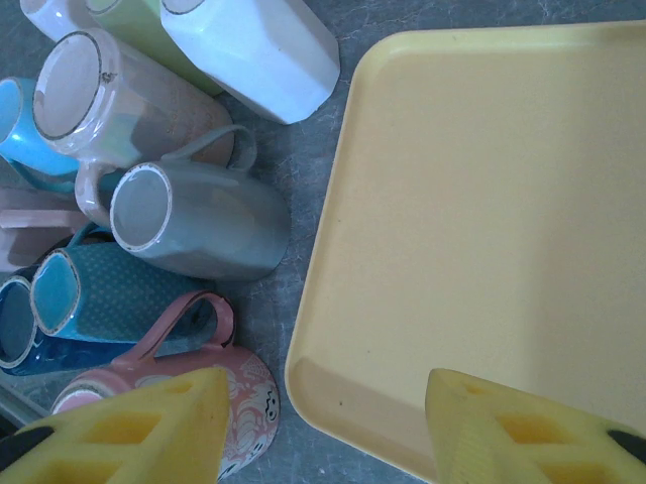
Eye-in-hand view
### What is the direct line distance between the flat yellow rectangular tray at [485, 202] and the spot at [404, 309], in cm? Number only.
8.3

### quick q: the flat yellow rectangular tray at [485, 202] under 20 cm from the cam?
No.

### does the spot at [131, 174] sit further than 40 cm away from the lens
No.

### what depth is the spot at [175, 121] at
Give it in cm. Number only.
28.0

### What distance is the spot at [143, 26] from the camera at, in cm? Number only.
27.3

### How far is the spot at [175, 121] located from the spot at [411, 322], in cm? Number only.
21.3

